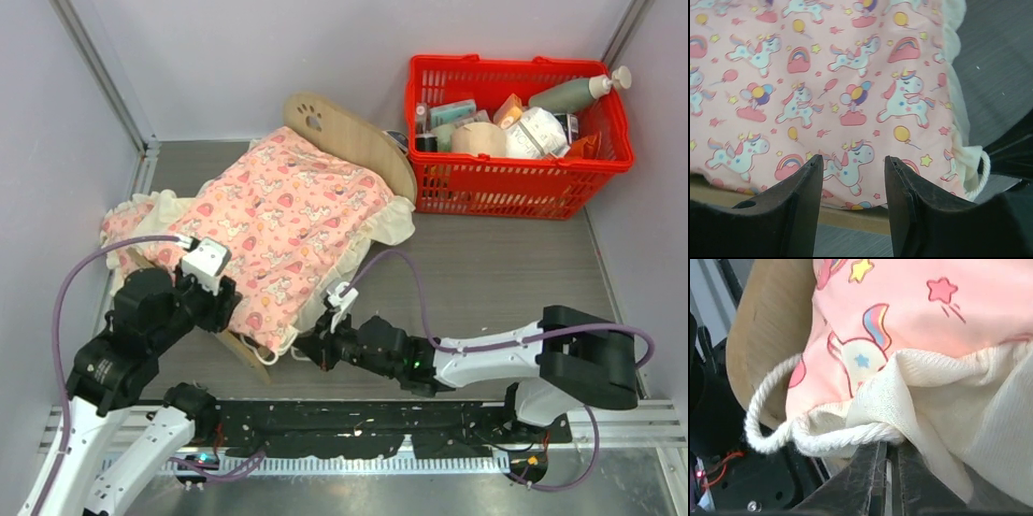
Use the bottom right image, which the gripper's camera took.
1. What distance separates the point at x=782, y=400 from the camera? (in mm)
Estimated at 190 millimeters.
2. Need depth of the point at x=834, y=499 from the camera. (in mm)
Estimated at 87 millimeters.
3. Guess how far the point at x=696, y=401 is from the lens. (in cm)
It's about 30.8 centimeters away.
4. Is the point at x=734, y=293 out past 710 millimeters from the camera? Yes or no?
No
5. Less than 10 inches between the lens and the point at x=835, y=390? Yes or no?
Yes
